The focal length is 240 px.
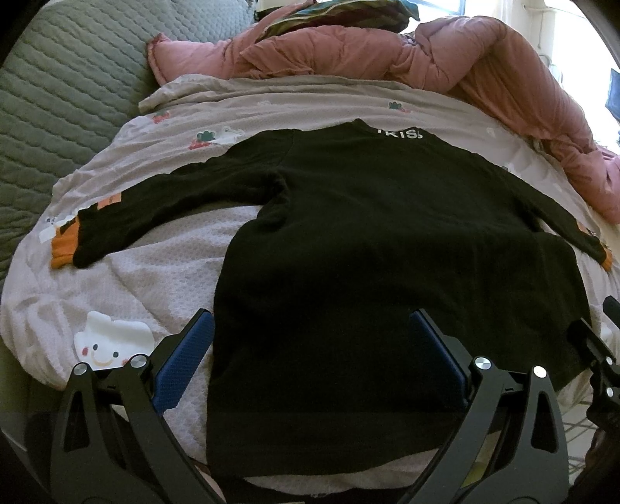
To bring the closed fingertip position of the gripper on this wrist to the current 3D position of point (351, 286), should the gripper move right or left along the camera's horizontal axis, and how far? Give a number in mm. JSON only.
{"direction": "right", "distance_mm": 29}

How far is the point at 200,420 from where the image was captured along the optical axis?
4.14 inches

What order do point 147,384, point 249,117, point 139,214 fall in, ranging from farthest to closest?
point 249,117 → point 139,214 → point 147,384

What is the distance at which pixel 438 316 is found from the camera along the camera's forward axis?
0.155 metres

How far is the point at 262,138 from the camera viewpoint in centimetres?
32.2

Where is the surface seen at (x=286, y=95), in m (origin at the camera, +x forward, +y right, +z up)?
(0.487, -0.055, 0.364)

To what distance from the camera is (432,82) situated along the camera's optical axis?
0.477 metres

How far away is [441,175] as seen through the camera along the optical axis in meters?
0.290

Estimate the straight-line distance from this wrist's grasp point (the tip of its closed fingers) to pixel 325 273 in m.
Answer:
0.037

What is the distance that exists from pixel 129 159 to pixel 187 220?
0.266 metres

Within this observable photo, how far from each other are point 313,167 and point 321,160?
21 millimetres

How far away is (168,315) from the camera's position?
146 millimetres

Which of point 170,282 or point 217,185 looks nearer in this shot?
point 170,282

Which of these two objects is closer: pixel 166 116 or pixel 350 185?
pixel 350 185

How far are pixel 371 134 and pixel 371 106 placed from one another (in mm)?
159

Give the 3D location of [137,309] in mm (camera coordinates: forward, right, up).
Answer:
(148, -135, -48)

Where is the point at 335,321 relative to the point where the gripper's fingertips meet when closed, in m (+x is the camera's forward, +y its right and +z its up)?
(0.019, 0.017, -0.014)

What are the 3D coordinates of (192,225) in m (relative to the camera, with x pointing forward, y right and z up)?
(0.211, -0.114, 0.022)

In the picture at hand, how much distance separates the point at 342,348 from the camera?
141mm

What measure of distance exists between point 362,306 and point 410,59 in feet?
2.223

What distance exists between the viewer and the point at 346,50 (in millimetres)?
470

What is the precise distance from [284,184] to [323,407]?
0.205 m

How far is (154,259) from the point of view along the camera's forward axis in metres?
0.181

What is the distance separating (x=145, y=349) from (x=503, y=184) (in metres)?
0.505

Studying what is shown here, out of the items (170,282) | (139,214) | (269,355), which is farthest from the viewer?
(139,214)

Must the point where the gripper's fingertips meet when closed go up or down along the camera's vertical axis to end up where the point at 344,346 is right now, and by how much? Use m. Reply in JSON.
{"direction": "down", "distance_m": 0.028}

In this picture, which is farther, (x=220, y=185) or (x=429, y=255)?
(x=220, y=185)
